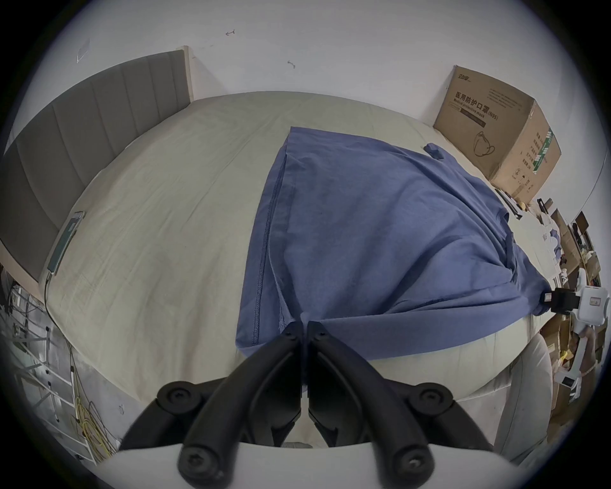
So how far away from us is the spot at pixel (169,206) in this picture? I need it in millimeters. ~209 millimeters
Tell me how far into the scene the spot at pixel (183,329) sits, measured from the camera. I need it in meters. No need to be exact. ~0.13 meters
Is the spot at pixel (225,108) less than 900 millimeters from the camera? Yes
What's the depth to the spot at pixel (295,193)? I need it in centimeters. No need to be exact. ~24 centimeters
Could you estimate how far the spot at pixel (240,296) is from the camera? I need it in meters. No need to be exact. ~0.15 meters
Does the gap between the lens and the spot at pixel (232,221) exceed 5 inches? Yes
